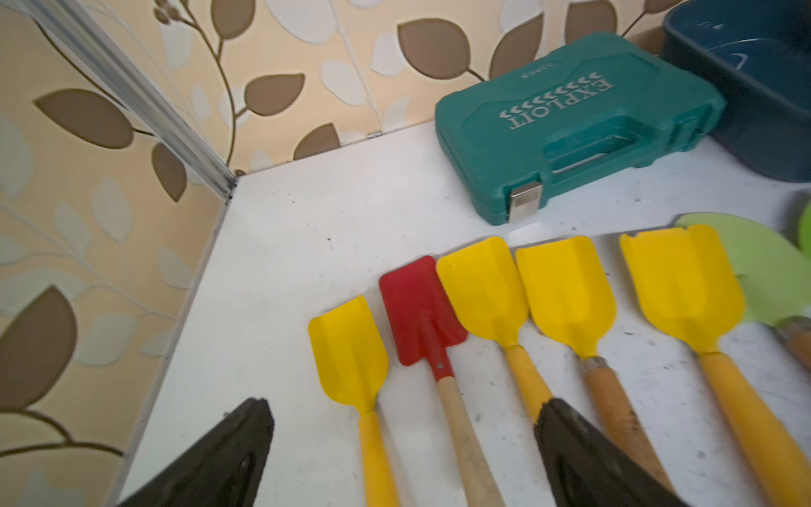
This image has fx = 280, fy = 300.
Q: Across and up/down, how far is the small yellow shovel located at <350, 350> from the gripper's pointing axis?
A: left 5.2cm, then down 11.5cm
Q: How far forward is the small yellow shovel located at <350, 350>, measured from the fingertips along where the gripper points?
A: approximately 14.2cm
